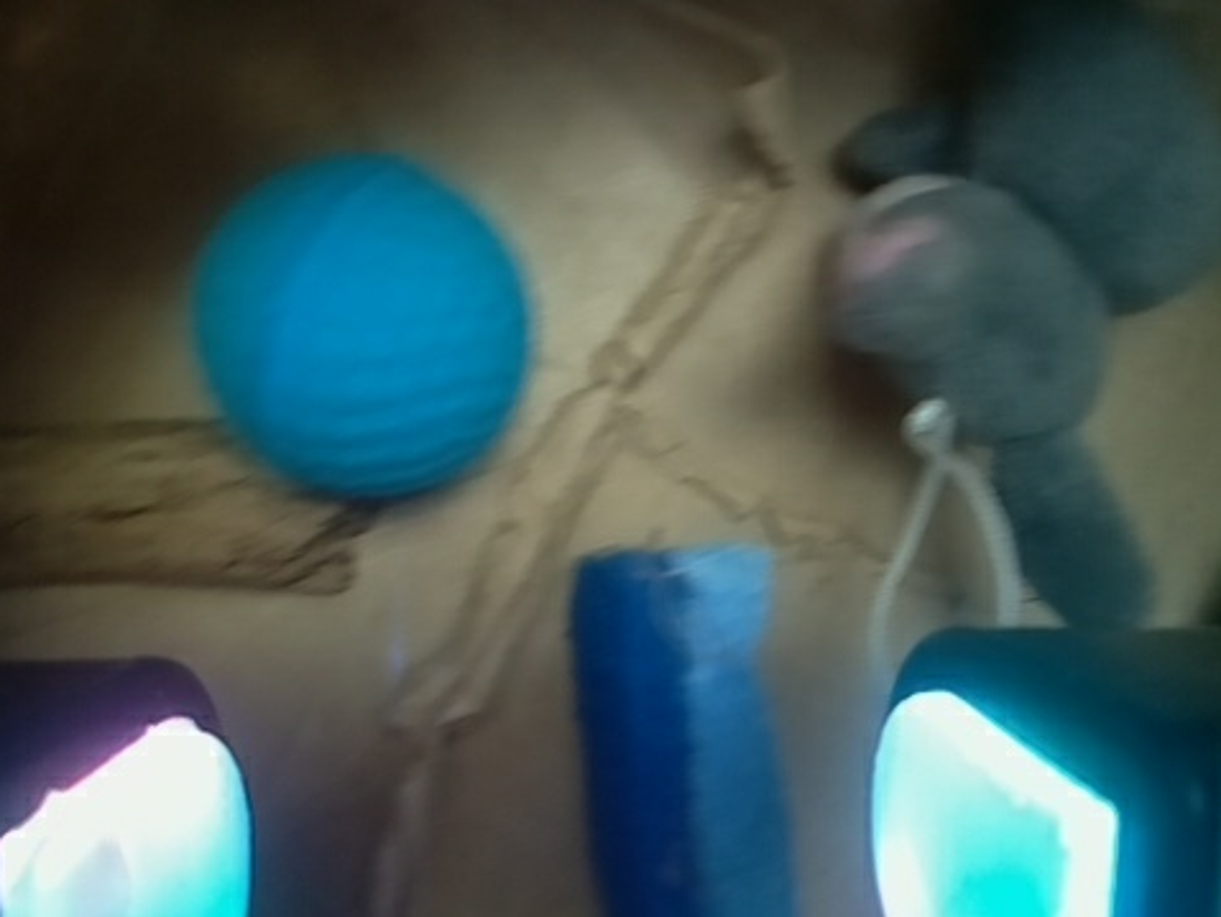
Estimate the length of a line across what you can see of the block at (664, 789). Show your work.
Actual size ≈ 3.0 cm
Edges: (585, 796), (784, 780)
Size in pixels = √((784 - 585)² + (796 - 780)²) = 200 px
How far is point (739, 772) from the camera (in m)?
0.112
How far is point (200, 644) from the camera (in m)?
0.128
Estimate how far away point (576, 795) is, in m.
0.130
